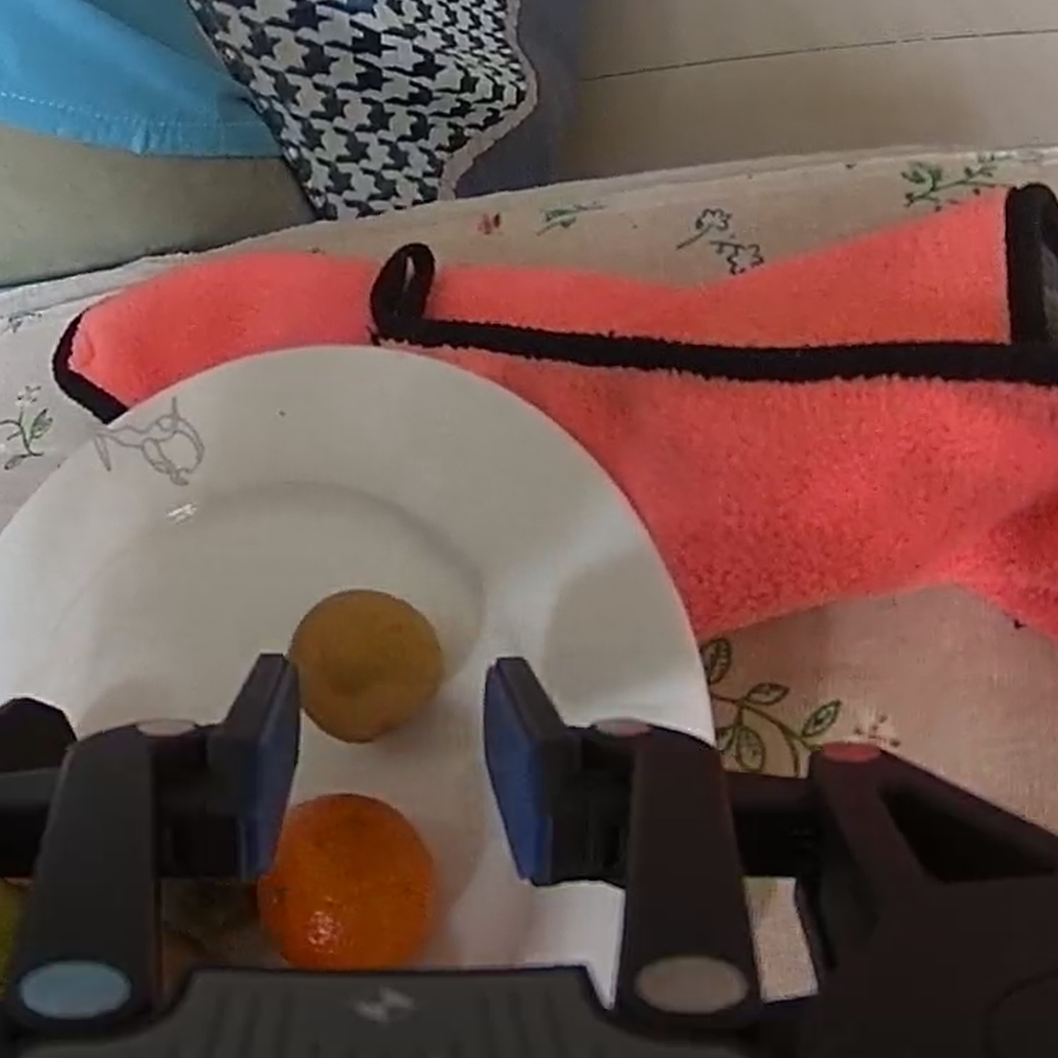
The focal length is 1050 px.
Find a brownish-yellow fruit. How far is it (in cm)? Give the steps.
Location: (365, 647)
Edge pixels: (339, 593), (394, 730)
Size in the image = √((394 − 339)² + (730 − 593)²) = 148 px
Actual size ≈ 2.9 cm
Depth = focal length × actual size ÷ size in the image = 1050 × 2.9 ÷ 148 = 20.6 cm
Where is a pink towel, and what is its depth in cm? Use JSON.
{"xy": [960, 448], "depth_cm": 14.7}
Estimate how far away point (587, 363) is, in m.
0.195
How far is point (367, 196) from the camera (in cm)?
42.4
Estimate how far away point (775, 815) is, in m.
0.085
